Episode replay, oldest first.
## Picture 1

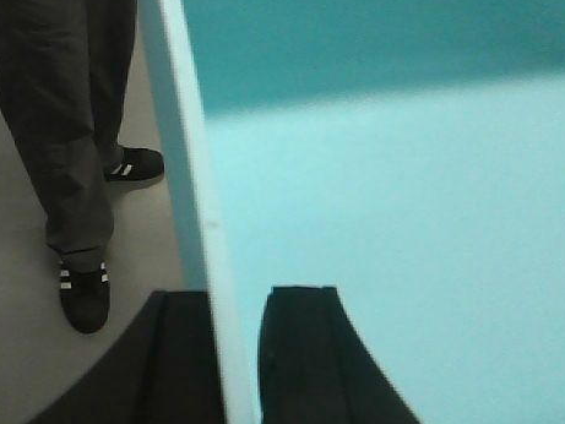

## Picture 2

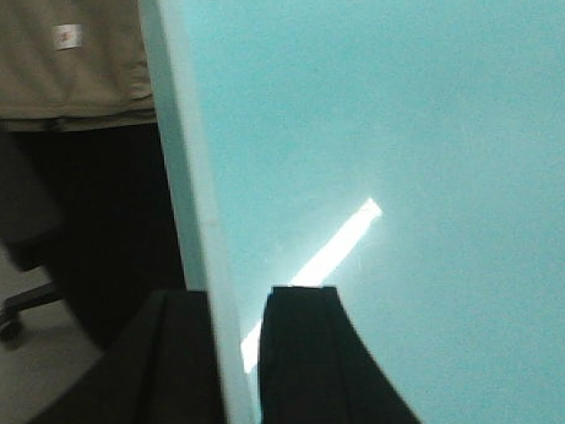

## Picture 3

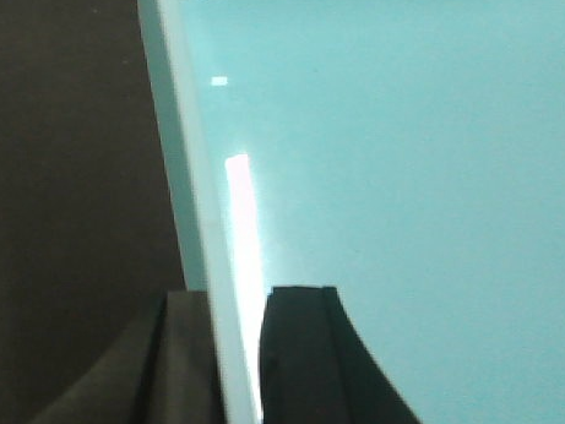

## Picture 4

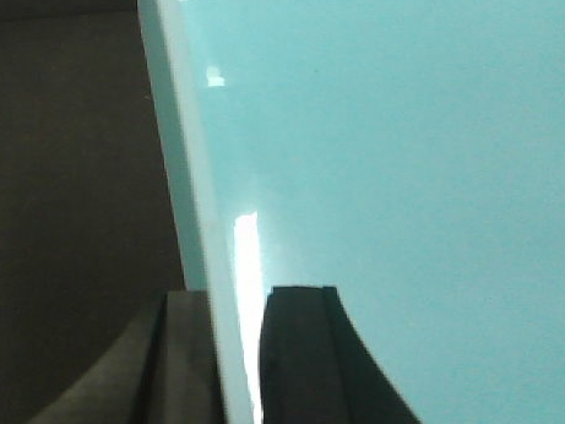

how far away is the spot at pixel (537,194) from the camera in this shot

Roughly 9.3 inches.

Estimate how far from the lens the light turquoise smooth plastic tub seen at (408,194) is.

Roughly 8.8 inches.

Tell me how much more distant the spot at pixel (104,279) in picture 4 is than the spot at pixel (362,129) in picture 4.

Roughly 12.8 inches.

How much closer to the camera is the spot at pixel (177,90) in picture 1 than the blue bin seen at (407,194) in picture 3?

3.8 inches.

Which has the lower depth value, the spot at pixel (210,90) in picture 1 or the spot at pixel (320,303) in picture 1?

The spot at pixel (320,303) in picture 1.

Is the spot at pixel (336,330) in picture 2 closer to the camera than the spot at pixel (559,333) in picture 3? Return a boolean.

True

